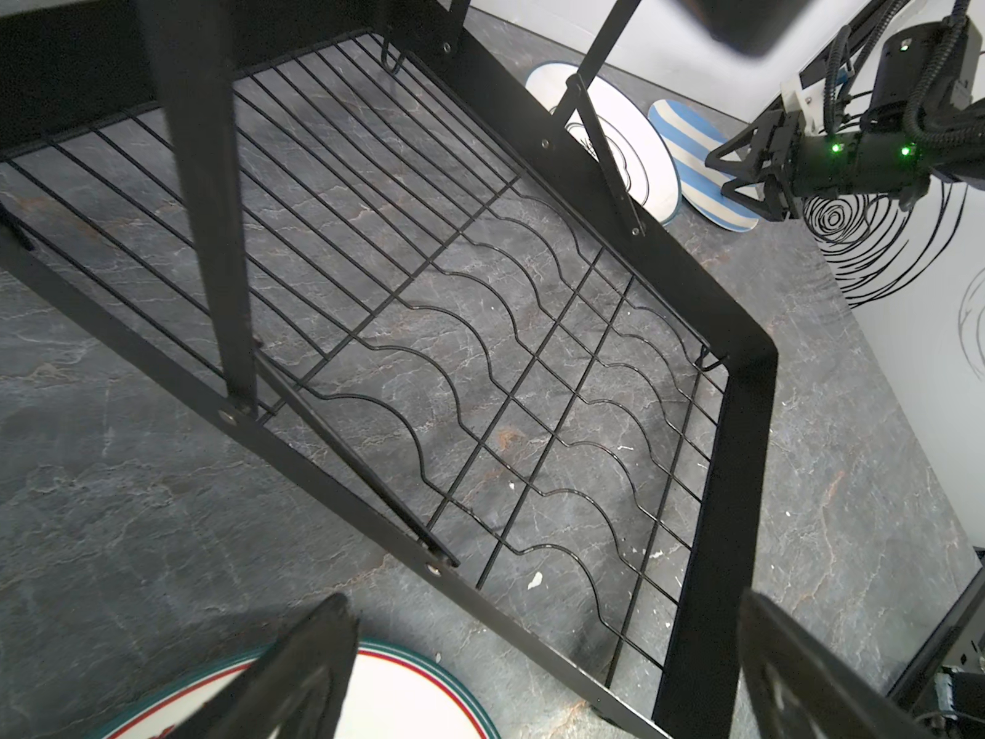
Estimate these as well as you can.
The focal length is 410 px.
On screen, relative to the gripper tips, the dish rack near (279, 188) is higher.
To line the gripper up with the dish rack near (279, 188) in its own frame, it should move 6.4 inches left and 2.7 inches up.
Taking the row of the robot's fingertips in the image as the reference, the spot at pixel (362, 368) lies above it.
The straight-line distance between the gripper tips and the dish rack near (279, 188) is 10.8 inches.
